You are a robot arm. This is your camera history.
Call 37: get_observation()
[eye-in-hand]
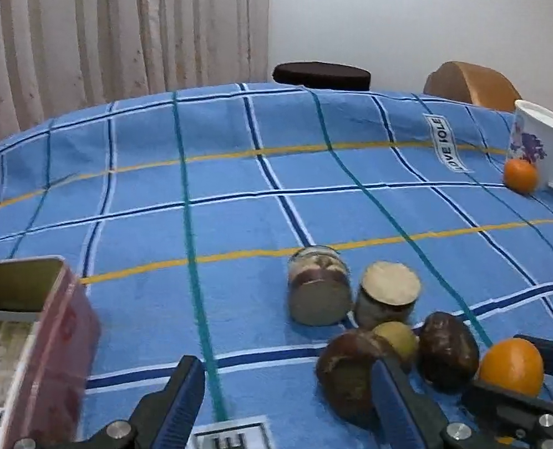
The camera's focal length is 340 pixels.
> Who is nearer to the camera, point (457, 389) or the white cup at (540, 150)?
Between the white cup at (540, 150) and point (457, 389), the nearer to the camera turns out to be point (457, 389).
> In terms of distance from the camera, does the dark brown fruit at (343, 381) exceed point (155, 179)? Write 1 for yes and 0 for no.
0
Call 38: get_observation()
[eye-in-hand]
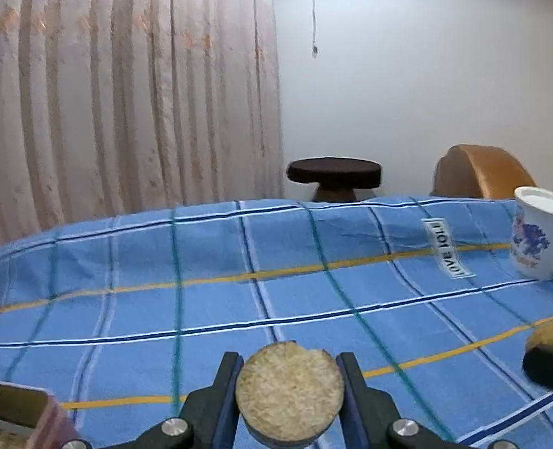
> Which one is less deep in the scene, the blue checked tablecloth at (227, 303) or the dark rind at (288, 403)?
Out of the blue checked tablecloth at (227, 303) and the dark rind at (288, 403), closest to the camera is the dark rind.
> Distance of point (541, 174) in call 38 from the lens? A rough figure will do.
From the lens, point (541, 174) in call 38 is about 2021mm away.
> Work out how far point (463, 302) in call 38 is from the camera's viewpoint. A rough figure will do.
The camera is separated from point (463, 302) in call 38 by 294mm.
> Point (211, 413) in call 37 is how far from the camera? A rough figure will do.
From the lens, point (211, 413) in call 37 is about 133mm away.
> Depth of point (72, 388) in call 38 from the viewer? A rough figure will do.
Point (72, 388) in call 38 is at a depth of 200mm.
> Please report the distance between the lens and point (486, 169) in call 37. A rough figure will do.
Measured from the camera, point (486, 169) in call 37 is 382mm away.
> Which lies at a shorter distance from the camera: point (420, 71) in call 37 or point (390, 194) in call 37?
Of point (390, 194) in call 37 and point (420, 71) in call 37, the one nearer the lens is point (390, 194) in call 37.
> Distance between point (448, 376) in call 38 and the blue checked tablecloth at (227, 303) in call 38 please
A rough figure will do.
From point (448, 376) in call 38 to the blue checked tablecloth at (227, 303) in call 38 it is 205mm.
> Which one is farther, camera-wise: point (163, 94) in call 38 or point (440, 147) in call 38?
Of point (163, 94) in call 38 and point (440, 147) in call 38, the one with the larger depth is point (440, 147) in call 38.
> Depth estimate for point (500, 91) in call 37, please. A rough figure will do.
The camera sees point (500, 91) in call 37 at a depth of 1127mm.
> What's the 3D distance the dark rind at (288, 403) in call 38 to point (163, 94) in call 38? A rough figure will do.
The 3D distance between the dark rind at (288, 403) in call 38 and point (163, 94) in call 38 comes to 1535mm.
